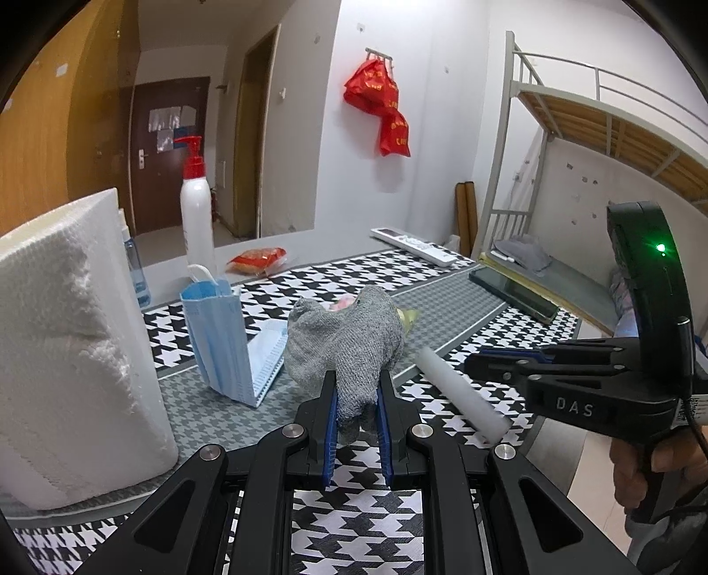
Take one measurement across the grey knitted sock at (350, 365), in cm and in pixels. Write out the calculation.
True span ≈ 5.4 cm
Edges: (292, 377), (399, 356)
Span in pixels = √((399 − 292)² + (377 − 356)²) = 109 px
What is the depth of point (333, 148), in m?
1.242
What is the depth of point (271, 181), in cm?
169.6
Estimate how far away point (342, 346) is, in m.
0.117
